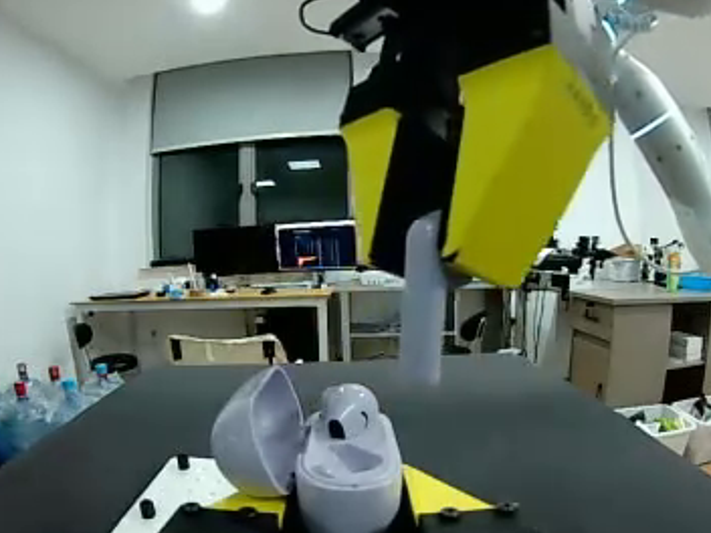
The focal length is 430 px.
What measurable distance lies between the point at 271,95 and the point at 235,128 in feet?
1.193

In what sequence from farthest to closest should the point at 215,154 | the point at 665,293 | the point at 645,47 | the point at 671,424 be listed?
the point at 215,154
the point at 645,47
the point at 665,293
the point at 671,424

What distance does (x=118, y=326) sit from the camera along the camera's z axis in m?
2.568

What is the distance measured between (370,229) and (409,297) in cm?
1.9

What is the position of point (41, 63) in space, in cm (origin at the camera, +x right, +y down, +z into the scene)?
(-192.0, -133.2, 188.8)

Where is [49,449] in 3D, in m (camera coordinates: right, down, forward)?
(-0.329, 0.186, 0.337)

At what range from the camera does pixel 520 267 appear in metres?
0.068

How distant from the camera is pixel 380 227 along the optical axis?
0.278ft

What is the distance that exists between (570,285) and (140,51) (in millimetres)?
3125

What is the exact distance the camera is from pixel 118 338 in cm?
255.9

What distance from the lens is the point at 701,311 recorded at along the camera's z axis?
1.629m

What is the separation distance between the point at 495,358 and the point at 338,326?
191.2cm

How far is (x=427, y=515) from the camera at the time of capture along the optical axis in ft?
0.250

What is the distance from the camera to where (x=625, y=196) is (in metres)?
2.666

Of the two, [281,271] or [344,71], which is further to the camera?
[344,71]

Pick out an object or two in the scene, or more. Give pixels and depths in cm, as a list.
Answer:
- open lilac case (340,461): 8.7 cm
- earbud (350,410): 9.7 cm

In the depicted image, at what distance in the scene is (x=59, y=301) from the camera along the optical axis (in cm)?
212.3

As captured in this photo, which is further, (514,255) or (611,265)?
(611,265)
